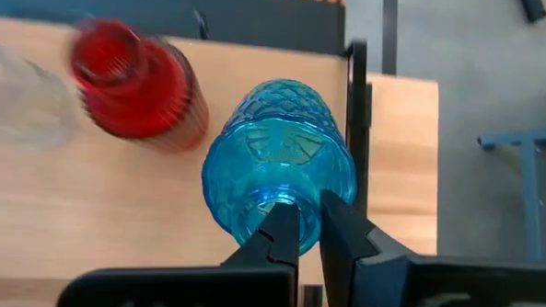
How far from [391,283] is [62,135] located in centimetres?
26.7

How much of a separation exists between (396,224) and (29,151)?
16.45 inches

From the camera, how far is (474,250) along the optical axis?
4.225 feet

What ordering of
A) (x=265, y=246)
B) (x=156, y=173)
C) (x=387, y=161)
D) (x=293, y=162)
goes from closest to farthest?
(x=265, y=246) → (x=293, y=162) → (x=156, y=173) → (x=387, y=161)

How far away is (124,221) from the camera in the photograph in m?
0.236

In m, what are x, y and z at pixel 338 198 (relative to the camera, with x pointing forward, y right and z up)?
(0.096, 0.021, -0.014)

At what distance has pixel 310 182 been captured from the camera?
107mm

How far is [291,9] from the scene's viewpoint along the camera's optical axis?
125.3cm

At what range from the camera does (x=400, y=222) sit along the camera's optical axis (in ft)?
1.363

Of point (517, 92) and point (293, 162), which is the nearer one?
point (293, 162)

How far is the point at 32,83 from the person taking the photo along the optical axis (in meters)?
0.191

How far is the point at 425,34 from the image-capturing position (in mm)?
1380

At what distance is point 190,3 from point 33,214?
1143 mm

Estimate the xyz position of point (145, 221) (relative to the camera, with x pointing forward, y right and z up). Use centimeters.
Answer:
(23.7, -10.1, -5.4)

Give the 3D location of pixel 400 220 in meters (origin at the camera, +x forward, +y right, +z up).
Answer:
(0.416, 0.179, -0.094)

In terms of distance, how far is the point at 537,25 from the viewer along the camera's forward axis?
1456mm

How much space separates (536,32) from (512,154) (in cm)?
64.8

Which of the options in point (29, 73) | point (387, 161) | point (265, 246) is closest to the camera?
point (265, 246)

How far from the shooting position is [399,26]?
1370 mm

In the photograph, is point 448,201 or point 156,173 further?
point 448,201

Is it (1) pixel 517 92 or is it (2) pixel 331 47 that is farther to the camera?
(1) pixel 517 92

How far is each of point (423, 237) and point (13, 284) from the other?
520 mm

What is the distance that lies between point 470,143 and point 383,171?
119.3 centimetres
